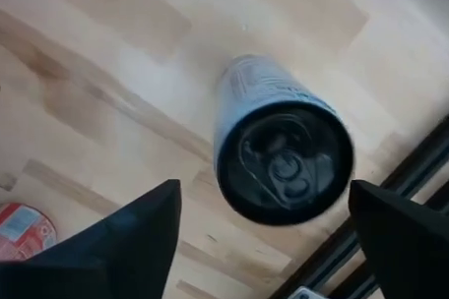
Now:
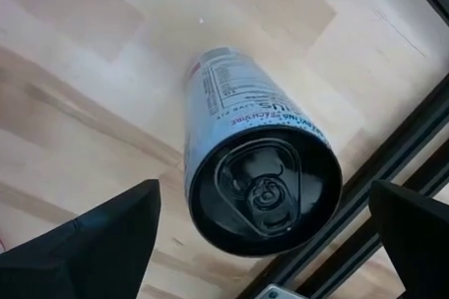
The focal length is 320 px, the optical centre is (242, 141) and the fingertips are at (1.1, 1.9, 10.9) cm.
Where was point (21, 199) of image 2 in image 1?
[72, 188]
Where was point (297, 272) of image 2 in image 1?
[329, 276]
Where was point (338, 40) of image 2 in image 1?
[370, 45]
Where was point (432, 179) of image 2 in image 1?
out of view
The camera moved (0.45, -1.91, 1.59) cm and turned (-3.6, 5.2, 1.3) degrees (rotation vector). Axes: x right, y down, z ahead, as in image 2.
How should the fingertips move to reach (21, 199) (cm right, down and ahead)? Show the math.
In image 1: (72, 188)
Lens distortion: small
With the camera's turn undone = (72, 188) rotated by (3.6, -5.2, -1.3) degrees = (35, 174)
Parallax in y = 174 − 199 = -25 px
Pixels from centre = 174 − 141 = 33 px
Depth = (focal length × move down − pixels from centre × move ahead) ÷ parallax = (320 × (-1.91) − 33 × 1.59) ÷ (-25) = (-611.2 − 52.47) ÷ (-25) = -663.67 ÷ (-25) = 26.5 cm
Right of the camera ≈ -18.6 cm
Down from the camera ≈ 4.9 cm
From the fingertips = (right, down, depth) − fingertips = (-18.6, 4.9, 26.5) − (1.1, 1.9, 10.9) = (-19.7, 3.0, 15.6) cm
If I closed now, would that point be between the fingertips? no
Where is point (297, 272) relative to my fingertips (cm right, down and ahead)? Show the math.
In image 1: (329, 276)
Lens distortion: small
With the camera's turn undone = (329, 276) rotated by (3.6, -5.2, -1.3) degrees = (299, 249)
Parallax in y = 249 − 272 = -23 px
Pixels from centre = 249 − 141 = 108 px
Depth = (focal length × move down − pixels from centre × move ahead) ÷ parallax = (320 × (-1.91) − 108 × 1.59) ÷ (-23) = (-611.2 − 171.72) ÷ (-23) = -782.92 ÷ (-23) = 34.0 cm
Right of the camera ≈ 5.9 cm
Down from the camera ≈ 14.1 cm
From the fingertips = (right, down, depth) − fingertips = (5.9, 14.1, 34.0) − (1.1, 1.9, 10.9) = (4.8, 12.2, 23.1) cm
If I closed now, would that point be between the fingertips? no
